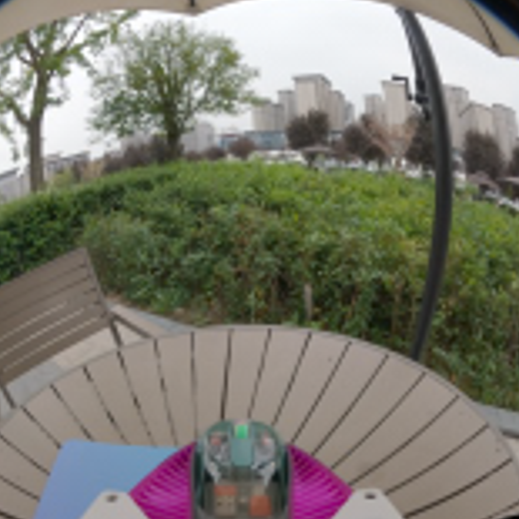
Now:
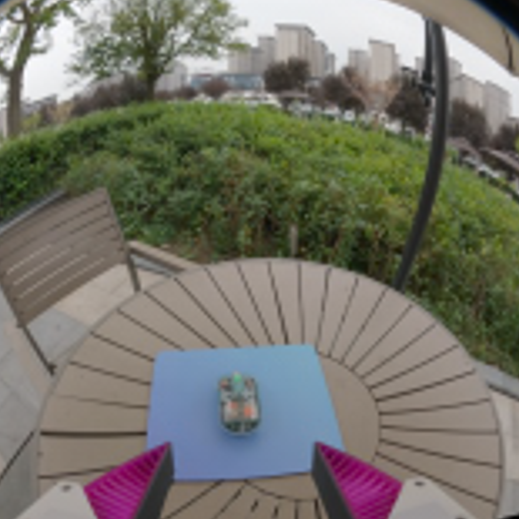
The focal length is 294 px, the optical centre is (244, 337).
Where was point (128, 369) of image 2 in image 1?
[39, 452]
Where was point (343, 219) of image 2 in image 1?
[358, 272]
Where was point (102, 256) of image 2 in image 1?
[85, 320]
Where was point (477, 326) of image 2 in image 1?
[512, 373]
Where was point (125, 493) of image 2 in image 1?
on the gripper
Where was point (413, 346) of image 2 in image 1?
[420, 437]
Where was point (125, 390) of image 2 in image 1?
[29, 473]
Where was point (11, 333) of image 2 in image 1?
out of view
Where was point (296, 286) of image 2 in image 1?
[259, 358]
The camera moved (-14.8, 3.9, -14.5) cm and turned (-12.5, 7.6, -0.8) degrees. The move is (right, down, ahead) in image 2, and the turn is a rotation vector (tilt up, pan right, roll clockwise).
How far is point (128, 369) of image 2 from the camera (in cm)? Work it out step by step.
Same point in image 1: (39, 452)
Lens distortion: too large to triangulate
Estimated depth ≈ 44.4 cm
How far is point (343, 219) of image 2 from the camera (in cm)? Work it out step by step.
Same point in image 1: (358, 272)
Lens distortion: too large to triangulate
Estimated depth ≈ 151.5 cm
